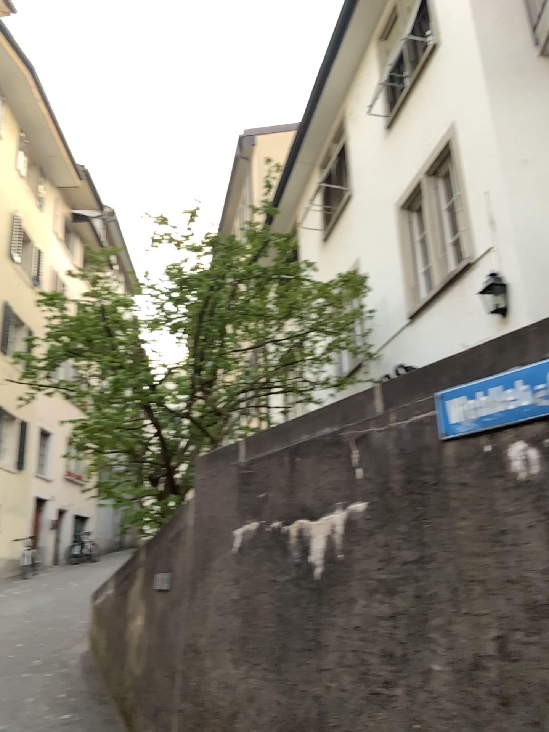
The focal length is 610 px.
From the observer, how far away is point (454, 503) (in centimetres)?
245

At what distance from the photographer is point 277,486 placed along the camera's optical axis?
3484mm

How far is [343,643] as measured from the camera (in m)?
2.76

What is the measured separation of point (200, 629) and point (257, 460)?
1125 mm

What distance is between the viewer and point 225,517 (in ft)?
12.7

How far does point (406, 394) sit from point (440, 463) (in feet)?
1.18

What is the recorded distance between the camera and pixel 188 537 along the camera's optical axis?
423 cm

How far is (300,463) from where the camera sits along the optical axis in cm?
335

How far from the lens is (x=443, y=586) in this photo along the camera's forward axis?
240 centimetres

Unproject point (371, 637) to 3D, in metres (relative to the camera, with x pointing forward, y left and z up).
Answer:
(2.63, -0.41, -1.17)

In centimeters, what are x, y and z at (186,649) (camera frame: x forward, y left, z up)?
(391, 57, -181)

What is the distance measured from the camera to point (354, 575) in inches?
111

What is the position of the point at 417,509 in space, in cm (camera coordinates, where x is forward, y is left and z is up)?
(261, -60, -62)

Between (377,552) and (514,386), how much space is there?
3.17 feet

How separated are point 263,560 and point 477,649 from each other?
56.8 inches

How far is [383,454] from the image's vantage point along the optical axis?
112 inches
